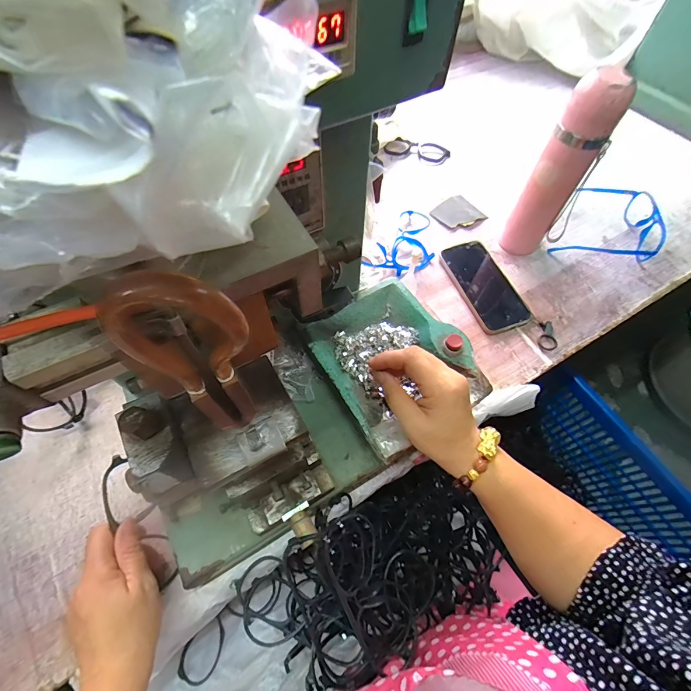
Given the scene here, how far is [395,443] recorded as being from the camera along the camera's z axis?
0.351 metres

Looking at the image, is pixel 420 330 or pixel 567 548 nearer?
pixel 567 548

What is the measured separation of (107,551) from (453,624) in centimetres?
32.1

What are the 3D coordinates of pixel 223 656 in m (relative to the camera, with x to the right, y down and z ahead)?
(-0.144, 0.366, 0.413)

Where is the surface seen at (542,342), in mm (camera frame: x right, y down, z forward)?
(277, -5, 493)

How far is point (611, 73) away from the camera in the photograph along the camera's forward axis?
1.223 ft

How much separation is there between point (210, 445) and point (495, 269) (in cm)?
48.8

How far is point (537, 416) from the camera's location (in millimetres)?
968

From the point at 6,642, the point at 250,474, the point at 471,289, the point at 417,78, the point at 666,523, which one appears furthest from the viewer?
the point at 666,523

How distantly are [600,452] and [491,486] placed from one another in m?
0.744

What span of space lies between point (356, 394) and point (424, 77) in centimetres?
27.5

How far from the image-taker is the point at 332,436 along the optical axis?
0.387m

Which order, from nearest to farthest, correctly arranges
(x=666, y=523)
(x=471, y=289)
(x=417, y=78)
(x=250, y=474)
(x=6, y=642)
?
(x=417, y=78) → (x=250, y=474) → (x=6, y=642) → (x=471, y=289) → (x=666, y=523)

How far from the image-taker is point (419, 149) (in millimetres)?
701

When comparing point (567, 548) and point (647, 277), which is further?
point (647, 277)

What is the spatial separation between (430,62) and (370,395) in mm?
287

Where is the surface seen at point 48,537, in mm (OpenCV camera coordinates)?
(-314, 203, 371)

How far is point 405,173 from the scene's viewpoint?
688 millimetres

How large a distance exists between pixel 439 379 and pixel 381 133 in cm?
59.1

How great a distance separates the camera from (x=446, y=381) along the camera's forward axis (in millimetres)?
310

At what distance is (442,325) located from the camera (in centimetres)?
42.3

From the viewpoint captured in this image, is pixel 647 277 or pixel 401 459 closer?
pixel 401 459

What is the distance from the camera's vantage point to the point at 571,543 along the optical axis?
29.8cm
